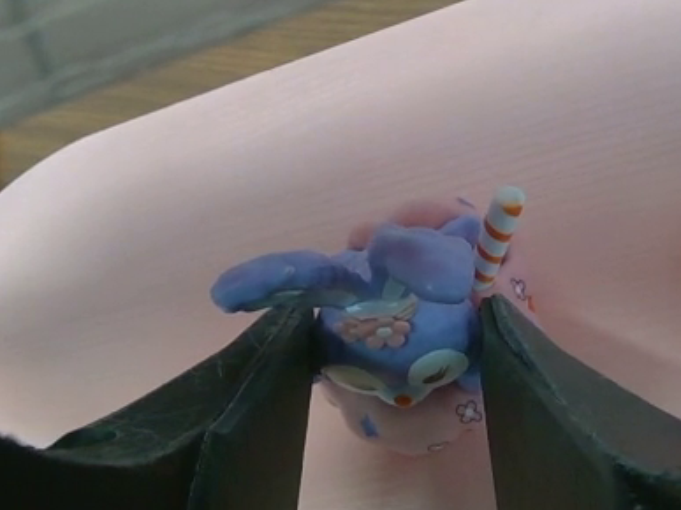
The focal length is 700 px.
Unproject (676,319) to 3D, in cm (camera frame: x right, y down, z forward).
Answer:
(8.0, 1.5, 15.9)

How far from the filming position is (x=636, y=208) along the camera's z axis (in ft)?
0.583

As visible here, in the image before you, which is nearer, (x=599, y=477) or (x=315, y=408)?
(x=599, y=477)

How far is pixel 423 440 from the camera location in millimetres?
155

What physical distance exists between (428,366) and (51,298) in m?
0.175

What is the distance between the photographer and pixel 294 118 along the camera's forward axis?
252 mm

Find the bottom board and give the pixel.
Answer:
[141,268]

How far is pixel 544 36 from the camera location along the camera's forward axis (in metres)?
0.222

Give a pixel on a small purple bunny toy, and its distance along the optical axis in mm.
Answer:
(414, 303), 129 mm

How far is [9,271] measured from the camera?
278 millimetres

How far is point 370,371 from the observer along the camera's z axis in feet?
0.445

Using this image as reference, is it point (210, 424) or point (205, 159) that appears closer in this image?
point (210, 424)

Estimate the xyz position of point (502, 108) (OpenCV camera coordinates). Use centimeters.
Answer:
(5.1, -4.6, 21.4)

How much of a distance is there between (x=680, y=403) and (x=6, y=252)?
25.1 centimetres

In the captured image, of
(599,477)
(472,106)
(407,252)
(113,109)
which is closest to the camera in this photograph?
(599,477)

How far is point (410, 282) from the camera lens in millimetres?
120

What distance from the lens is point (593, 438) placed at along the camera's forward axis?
7.3 centimetres

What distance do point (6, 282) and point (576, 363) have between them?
0.239m

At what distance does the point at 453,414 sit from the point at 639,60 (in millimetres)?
125
